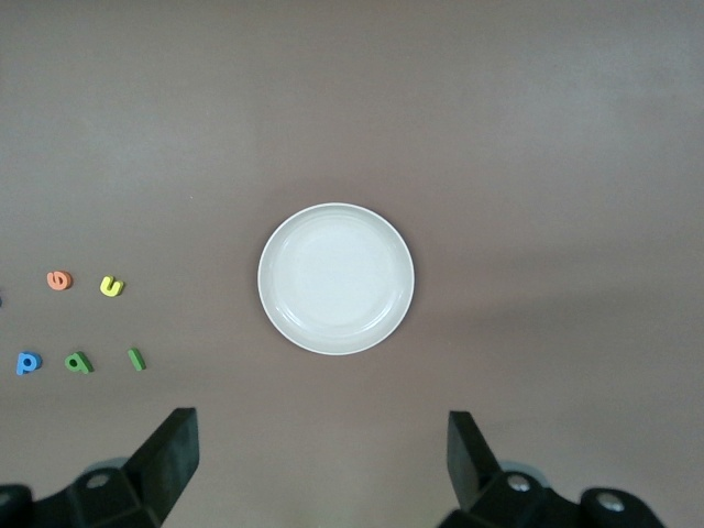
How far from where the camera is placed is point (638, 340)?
1.918 ft

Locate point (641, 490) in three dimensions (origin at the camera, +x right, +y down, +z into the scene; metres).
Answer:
(0.426, 0.333, 0.626)

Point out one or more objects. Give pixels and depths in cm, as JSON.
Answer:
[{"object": "beige plate", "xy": [336, 279], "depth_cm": 56.2}]

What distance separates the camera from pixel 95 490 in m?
0.101

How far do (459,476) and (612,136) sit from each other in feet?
1.802

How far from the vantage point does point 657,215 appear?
1.813ft

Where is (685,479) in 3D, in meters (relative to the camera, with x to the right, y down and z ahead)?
(0.488, 0.314, 0.623)

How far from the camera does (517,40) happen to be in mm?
511

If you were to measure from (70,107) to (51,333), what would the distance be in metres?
0.301

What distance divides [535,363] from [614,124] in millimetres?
328

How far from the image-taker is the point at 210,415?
23.72 inches

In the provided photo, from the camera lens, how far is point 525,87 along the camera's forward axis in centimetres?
52.1

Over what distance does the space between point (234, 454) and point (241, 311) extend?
8.59 inches

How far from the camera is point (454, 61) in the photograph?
1.688ft

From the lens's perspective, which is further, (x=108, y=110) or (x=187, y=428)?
(x=108, y=110)

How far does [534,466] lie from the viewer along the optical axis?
620 millimetres

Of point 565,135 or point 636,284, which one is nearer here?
point 565,135

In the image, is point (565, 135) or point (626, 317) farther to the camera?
point (626, 317)
